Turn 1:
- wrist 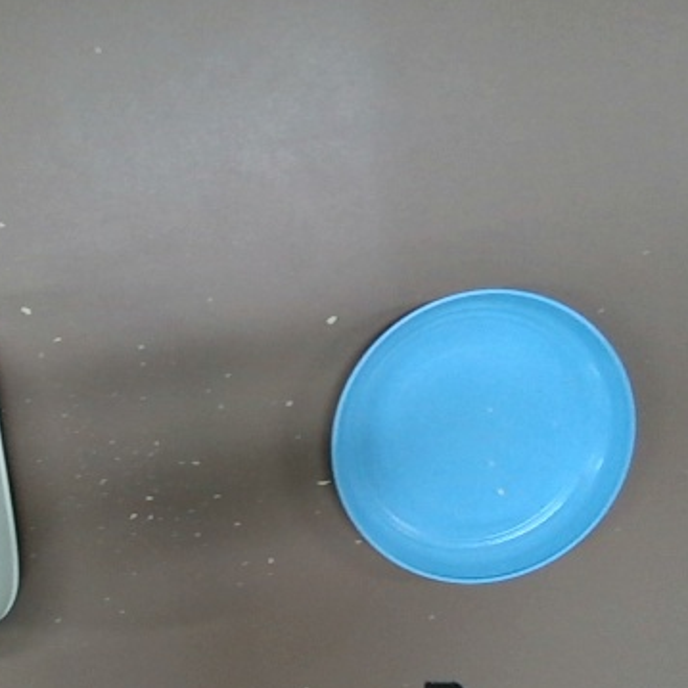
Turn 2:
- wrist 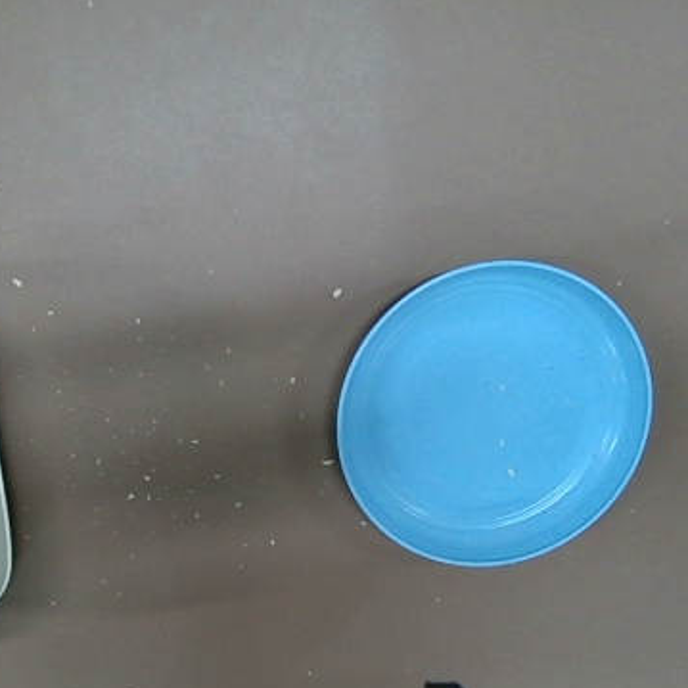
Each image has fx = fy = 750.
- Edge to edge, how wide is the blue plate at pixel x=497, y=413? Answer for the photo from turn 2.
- Probably around 20.1 cm.
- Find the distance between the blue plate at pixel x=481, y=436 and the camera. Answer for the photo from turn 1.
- 49.9 cm from the camera.
